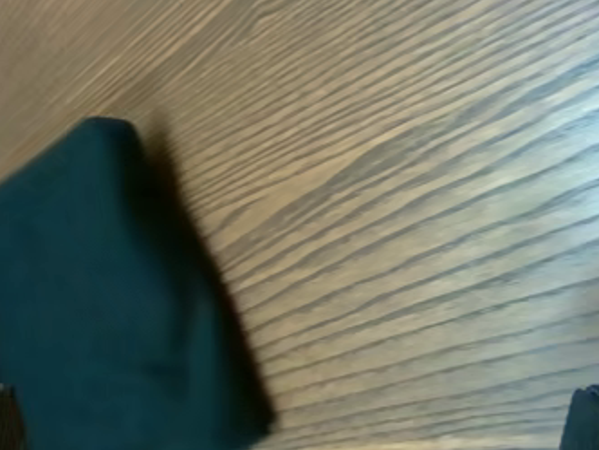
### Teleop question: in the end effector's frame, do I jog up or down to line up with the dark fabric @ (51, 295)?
Shift down.

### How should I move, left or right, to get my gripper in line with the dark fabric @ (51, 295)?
Left for the dark fabric.

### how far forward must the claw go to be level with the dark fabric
202 millimetres ahead.

